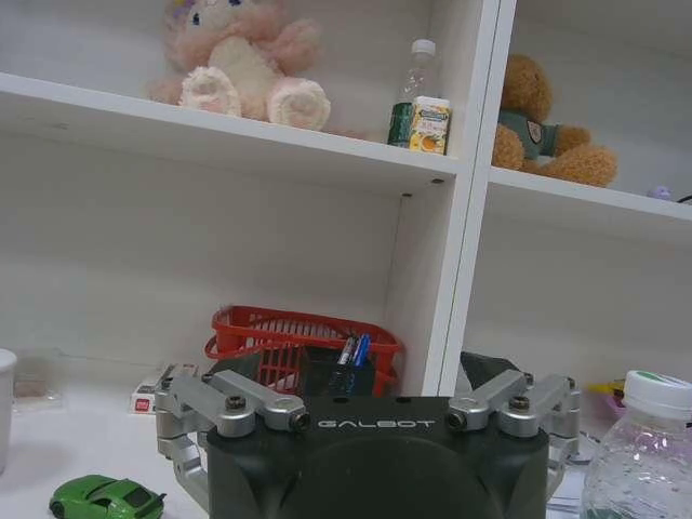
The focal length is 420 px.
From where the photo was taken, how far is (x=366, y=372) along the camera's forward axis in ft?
1.45

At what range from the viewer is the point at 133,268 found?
2.169 feet

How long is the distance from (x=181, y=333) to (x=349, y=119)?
44.1cm

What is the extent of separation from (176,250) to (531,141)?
1.875 feet

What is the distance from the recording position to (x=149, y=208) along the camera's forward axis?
2.167 ft

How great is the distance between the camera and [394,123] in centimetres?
56.8

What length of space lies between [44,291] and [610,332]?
0.96 metres

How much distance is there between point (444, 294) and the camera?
476 millimetres

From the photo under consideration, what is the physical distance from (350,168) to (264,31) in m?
0.25

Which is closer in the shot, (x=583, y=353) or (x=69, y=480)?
(x=69, y=480)

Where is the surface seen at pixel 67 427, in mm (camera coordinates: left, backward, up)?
(284, -435, -171)

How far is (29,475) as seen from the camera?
1.150 ft

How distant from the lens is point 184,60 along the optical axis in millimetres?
599

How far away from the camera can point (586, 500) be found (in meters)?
0.26

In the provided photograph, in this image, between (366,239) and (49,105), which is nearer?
(49,105)

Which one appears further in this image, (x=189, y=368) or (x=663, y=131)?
(x=663, y=131)

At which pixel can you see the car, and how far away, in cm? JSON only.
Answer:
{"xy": [106, 497], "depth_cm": 30.1}

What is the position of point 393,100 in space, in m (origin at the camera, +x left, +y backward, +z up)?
(-0.086, -0.700, 0.271)
